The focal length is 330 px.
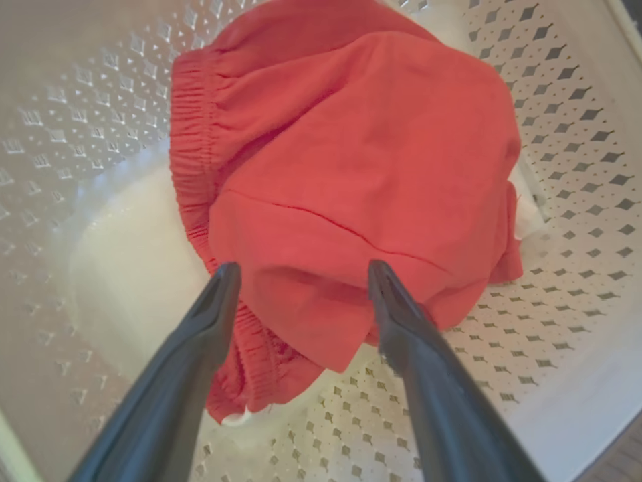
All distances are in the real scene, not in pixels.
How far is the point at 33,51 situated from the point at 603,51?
235mm

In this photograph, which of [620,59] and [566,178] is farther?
[566,178]

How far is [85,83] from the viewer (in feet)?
0.38

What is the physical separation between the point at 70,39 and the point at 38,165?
50 millimetres

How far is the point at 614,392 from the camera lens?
0.12 metres

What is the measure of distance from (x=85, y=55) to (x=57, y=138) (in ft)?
0.12

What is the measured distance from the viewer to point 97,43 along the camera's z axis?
109 mm

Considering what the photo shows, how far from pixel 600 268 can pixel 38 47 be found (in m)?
0.26

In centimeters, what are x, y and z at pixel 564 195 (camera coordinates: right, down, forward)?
(14.3, -2.7, 19.1)

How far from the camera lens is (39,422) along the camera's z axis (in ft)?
0.34

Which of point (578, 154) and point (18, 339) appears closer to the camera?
point (18, 339)

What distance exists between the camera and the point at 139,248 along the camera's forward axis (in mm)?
162

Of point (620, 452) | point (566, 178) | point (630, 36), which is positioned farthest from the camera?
point (566, 178)

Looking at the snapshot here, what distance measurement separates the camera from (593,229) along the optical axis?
0.18m

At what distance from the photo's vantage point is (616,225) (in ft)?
0.55

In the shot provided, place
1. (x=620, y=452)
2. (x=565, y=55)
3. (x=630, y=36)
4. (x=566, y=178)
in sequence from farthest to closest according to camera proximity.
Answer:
1. (x=566, y=178)
2. (x=565, y=55)
3. (x=630, y=36)
4. (x=620, y=452)

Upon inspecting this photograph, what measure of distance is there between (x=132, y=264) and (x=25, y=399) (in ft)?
0.23

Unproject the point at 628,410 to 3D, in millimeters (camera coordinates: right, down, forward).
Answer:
(110, 60, 114)

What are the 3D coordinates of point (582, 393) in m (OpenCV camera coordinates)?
(0.104, 0.061, 0.130)

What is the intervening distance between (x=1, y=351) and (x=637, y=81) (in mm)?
283

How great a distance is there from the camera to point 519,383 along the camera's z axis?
0.15m

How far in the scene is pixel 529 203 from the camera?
0.679 ft
